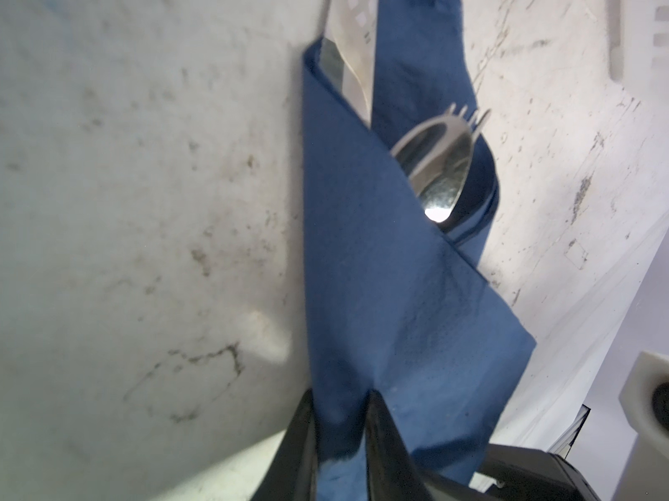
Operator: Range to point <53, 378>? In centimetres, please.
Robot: It's roughly 5.7 centimeters from the lens.
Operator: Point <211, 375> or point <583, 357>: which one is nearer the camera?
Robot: point <211, 375>
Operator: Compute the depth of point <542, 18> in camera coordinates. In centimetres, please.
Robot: It's 9.5 centimeters away.
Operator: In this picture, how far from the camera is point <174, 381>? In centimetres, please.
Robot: That's 7.0 centimeters.
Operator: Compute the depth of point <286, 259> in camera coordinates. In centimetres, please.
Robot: Around 7.5 centimeters.
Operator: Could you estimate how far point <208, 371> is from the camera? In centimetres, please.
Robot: It's about 7.4 centimeters away.
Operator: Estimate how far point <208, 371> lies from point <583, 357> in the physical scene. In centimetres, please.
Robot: Approximately 41.8 centimeters.
